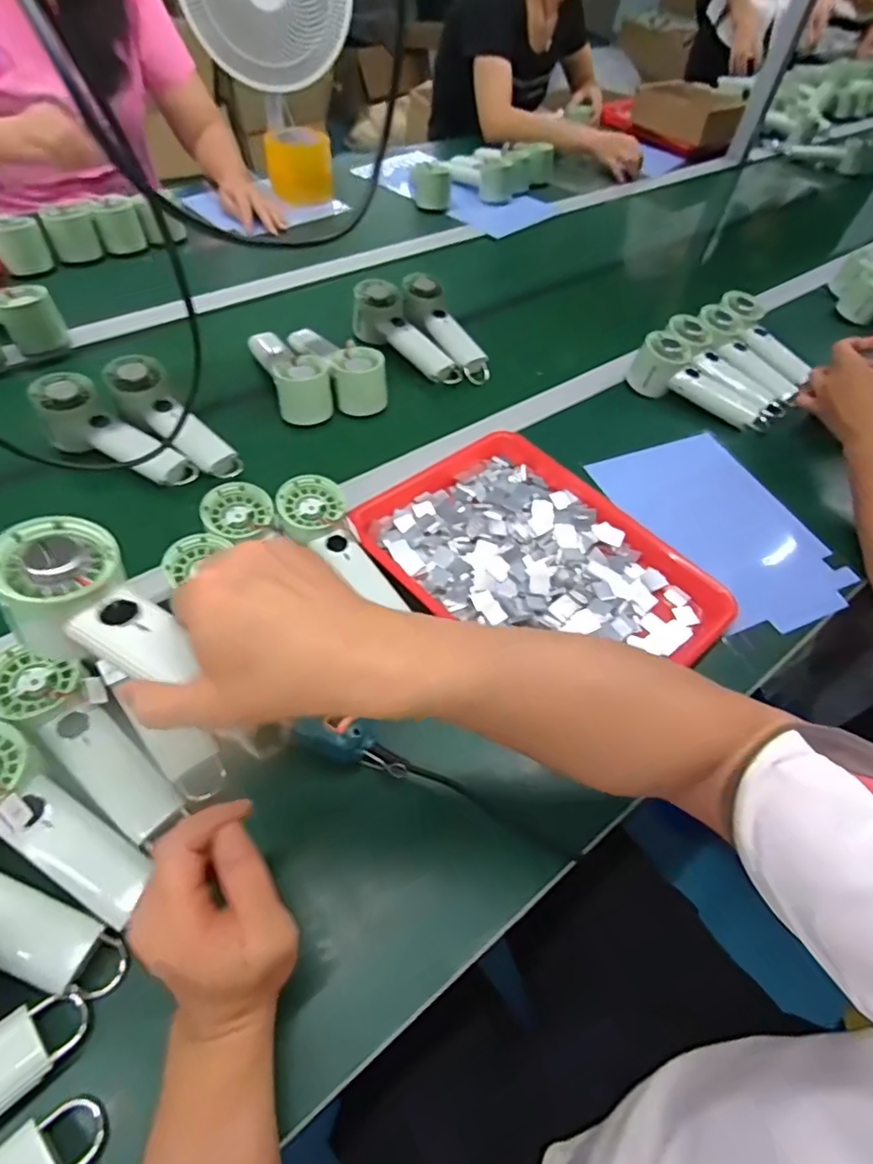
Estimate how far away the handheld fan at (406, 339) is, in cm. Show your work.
Endpoints: (365, 279), (446, 385)
Actual size ~ 18.7 cm
Size in pixels = sqrt((446 - 365)**2 + (385 - 279)**2) = 133 px
Focal length ~ 590 px
Distance from the camera = focal length * actual size / size in pixels = 590 * 18.7 / 133 = 83.0 cm
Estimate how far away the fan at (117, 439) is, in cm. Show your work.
Endpoints: (37, 378), (168, 487)
Actual size ~ 19.0 cm
Size in pixels = sqrt((168 - 37)**2 + (487 - 378)**2) = 170 px
Distance from the camera = focal length * actual size / size in pixels = 590 * 19.0 / 170 = 65.9 cm
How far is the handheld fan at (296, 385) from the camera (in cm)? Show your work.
Endpoints: (269, 332), (314, 426)
Actual size ~ 13.3 cm
Size in pixels = sqrt((314 - 269)**2 + (426 - 332)**2) = 104 px
Distance from the camera = focal length * actual size / size in pixels = 590 * 13.3 / 104 = 75.5 cm
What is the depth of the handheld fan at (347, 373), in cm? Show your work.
Endpoints: (304, 328), (372, 416)
Actual size ~ 14.5 cm
Size in pixels = sqrt((372 - 304)**2 + (416 - 328)**2) = 111 px
Distance from the camera = focal length * actual size / size in pixels = 590 * 14.5 / 111 = 77.1 cm
